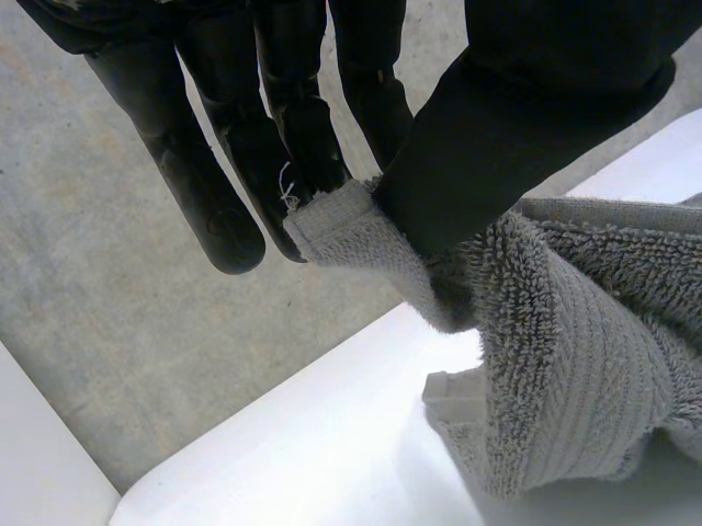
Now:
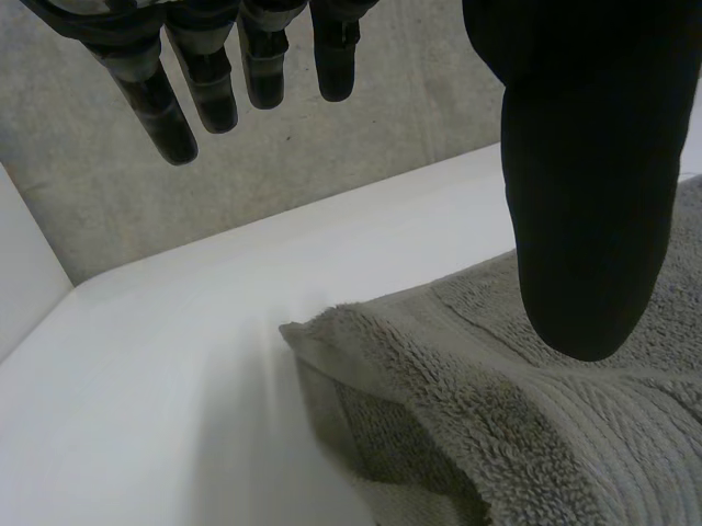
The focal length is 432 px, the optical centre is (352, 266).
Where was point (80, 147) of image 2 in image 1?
[110, 363]
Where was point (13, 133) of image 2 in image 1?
[53, 368]
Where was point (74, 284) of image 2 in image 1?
[120, 492]
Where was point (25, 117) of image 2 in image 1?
[61, 351]
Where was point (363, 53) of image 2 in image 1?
hidden
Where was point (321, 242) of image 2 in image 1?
[339, 404]
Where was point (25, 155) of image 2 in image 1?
[64, 383]
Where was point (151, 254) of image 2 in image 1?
[188, 443]
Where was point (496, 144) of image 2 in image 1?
hidden
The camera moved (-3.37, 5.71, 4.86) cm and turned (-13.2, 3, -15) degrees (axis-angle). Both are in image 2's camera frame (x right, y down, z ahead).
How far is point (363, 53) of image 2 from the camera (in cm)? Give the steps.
In image 1: hidden, so can't triangulate
Depth by eye ≈ 60.7 cm
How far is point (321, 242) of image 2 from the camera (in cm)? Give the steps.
In image 1: (339, 404)
Lens distortion: small
With the camera's turn undone = (339, 404) rotated by (13.2, -3, 15) degrees = (296, 291)
Parallax in y = 291 − 242 = 49 px
Pixels from centre = 291 − 266 = 25 px
Depth = (focal length × move down − pixels from centre × move ahead) ÷ parallax = (432 × 5.71 − 25 × 4.86) ÷ 49 = (2466.72 − 121.5) ÷ 49 = 2345.22 ÷ 49 = 47.9 cm
